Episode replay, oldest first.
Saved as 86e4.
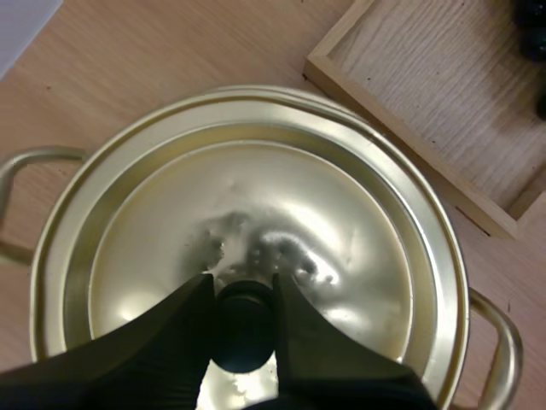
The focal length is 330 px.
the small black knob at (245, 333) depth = 114 millimetres
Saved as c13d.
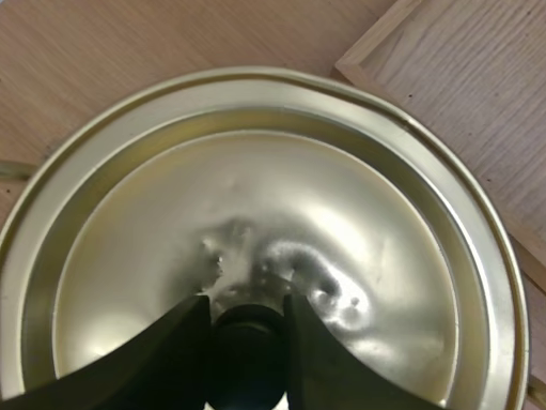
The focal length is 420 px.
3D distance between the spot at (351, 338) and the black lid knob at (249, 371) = 38 millimetres
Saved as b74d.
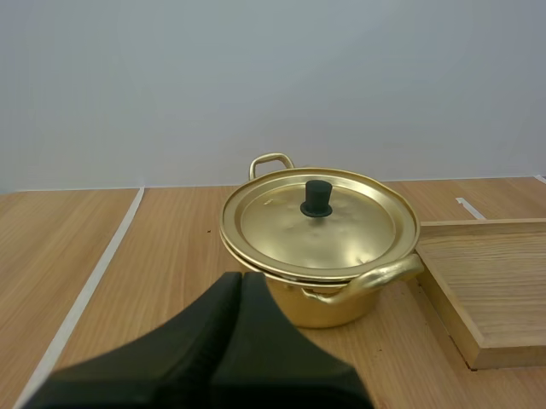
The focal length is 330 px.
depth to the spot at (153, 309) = 290 millimetres
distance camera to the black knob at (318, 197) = 273 millimetres
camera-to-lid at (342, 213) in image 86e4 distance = 141 millimetres
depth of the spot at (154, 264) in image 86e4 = 142 millimetres
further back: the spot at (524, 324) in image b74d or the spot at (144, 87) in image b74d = the spot at (144, 87) in image b74d
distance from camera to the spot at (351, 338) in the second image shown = 137 millimetres
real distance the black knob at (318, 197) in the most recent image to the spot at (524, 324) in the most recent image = 198 millimetres
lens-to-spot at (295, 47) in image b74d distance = 401 millimetres
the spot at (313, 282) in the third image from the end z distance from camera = 140 millimetres
